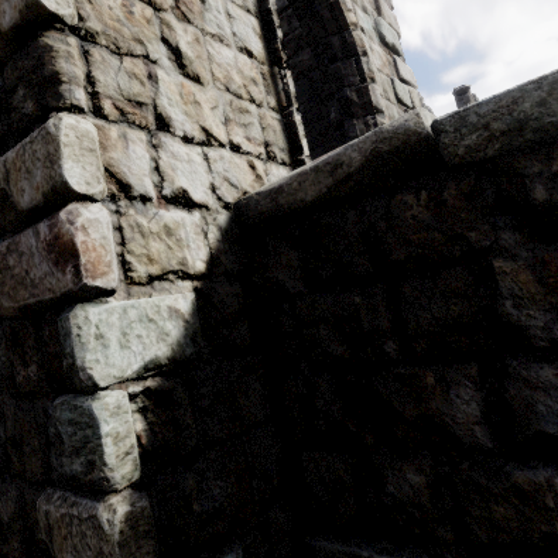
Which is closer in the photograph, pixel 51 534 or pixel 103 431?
pixel 103 431

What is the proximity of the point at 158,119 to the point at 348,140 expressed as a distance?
10.5 ft

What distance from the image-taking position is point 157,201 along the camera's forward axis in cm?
226

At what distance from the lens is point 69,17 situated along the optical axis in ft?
6.45

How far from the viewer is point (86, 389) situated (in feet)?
5.89

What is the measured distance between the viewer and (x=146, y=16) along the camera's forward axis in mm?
2436

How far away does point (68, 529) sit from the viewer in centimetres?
190

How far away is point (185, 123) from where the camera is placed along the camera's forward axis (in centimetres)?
254

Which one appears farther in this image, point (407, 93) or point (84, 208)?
point (407, 93)

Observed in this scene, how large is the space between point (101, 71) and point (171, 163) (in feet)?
1.87

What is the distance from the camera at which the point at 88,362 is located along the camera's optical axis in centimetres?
179

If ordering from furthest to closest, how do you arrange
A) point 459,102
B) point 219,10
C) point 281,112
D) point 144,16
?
point 459,102 → point 281,112 → point 219,10 → point 144,16

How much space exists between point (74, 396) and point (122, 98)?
1.45 m

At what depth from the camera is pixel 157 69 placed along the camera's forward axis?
7.98 feet

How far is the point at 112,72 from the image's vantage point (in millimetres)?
2163

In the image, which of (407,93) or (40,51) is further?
(407,93)

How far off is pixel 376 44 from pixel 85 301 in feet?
18.1

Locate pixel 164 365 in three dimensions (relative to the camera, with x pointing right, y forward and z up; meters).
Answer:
(-0.54, 2.10, -0.39)

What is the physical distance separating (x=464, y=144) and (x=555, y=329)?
838mm

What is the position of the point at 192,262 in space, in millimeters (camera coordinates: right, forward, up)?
(-470, 2386, 97)

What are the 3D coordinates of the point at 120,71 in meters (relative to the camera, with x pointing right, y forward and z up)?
(-0.83, 2.21, 1.08)

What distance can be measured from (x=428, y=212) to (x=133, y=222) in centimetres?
139

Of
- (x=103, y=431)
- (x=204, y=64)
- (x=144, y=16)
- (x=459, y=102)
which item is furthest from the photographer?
(x=459, y=102)
